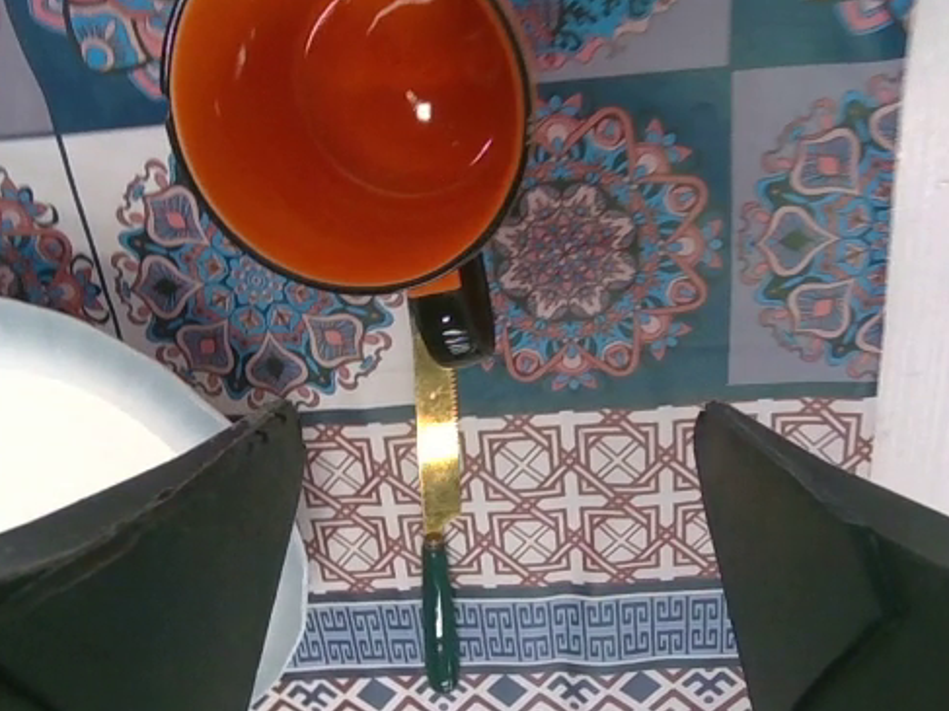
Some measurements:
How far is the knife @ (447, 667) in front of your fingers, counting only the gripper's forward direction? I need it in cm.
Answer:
1.7 centimetres
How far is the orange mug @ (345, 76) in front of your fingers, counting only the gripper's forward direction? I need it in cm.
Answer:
13.4 centimetres
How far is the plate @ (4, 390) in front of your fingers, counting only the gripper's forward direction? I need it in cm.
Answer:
8.1 centimetres
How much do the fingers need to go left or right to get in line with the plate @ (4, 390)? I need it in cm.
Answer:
left 18.9 centimetres
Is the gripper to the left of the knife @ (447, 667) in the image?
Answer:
nope
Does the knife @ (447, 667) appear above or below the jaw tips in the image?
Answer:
below
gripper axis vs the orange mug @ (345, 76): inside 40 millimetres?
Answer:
nope
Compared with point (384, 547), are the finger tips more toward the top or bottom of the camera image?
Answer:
top
